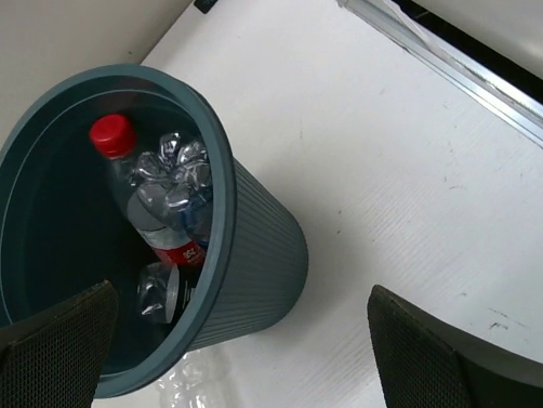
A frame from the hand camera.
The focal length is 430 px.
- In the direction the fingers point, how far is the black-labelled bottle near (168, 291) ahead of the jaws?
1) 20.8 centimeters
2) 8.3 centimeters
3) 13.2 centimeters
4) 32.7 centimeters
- 3
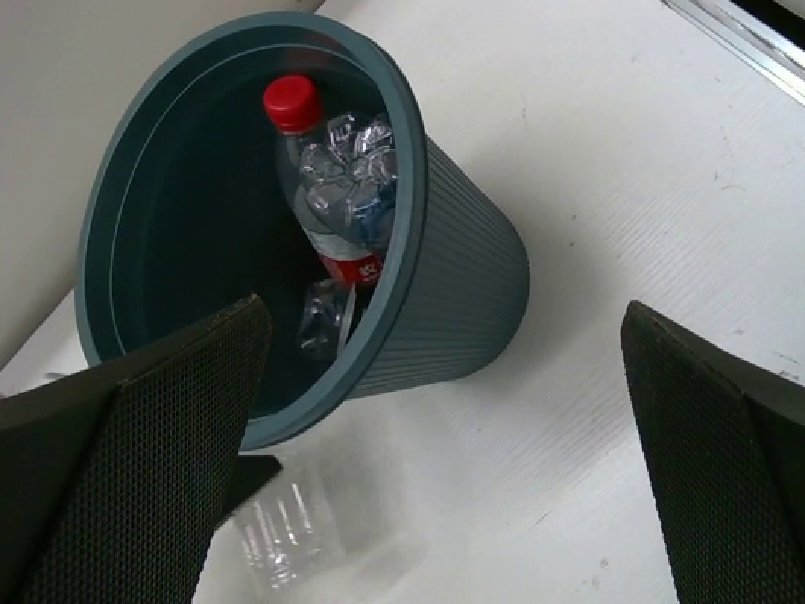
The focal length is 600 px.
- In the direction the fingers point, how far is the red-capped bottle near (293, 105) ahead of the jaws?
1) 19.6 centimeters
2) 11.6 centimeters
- 1
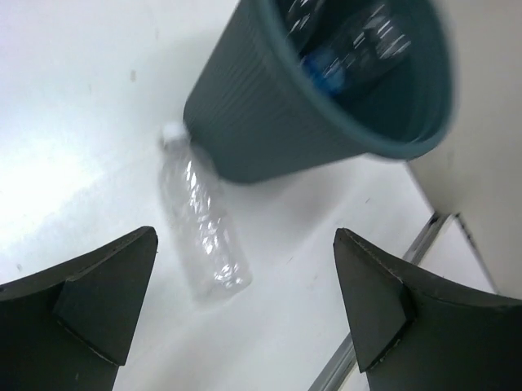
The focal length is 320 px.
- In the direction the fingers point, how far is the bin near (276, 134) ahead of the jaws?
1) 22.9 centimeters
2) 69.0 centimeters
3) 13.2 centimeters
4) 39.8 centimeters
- 3
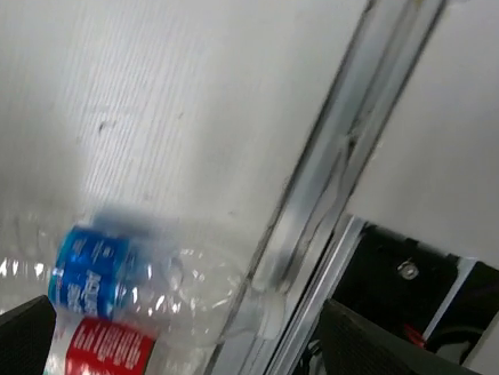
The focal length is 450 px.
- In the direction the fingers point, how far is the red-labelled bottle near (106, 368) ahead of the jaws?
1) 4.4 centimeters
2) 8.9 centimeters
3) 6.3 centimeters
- 1
